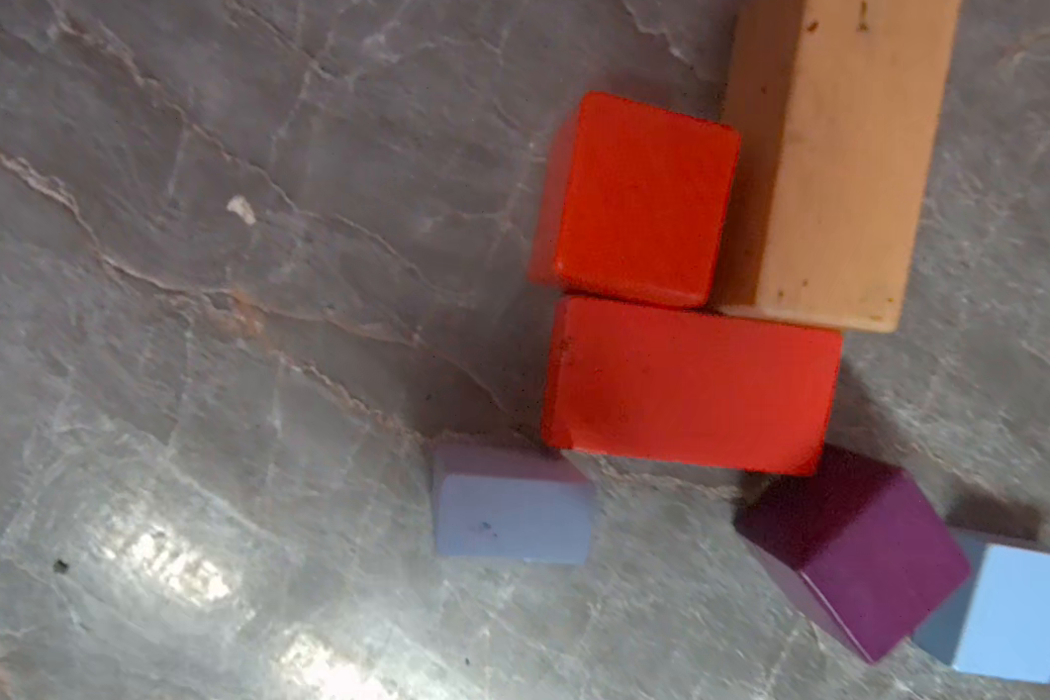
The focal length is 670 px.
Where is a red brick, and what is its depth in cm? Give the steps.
Pixel: (689, 386)
Edge pixels: (548, 369), (831, 408)
Span in the image = sqrt((831 - 548)^2 + (408 - 369)^2) = 286 px
Real span: about 6.1 cm
Depth = focal length * real span / span in the image = 670 * 6.1 / 286 = 14.3 cm
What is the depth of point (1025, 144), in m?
0.15
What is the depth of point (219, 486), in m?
0.14
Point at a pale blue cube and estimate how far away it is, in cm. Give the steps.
Pixel: (517, 518)
Edge pixels: (430, 494), (596, 506)
Span in the image = sqrt((596 - 430)^2 + (506 - 494)^2) = 166 px
Real span: about 3.0 cm
Depth = focal length * real span / span in the image = 670 * 3.0 / 166 = 12.1 cm
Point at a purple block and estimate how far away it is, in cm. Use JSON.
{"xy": [853, 550], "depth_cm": 13.3}
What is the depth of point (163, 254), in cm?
13.3
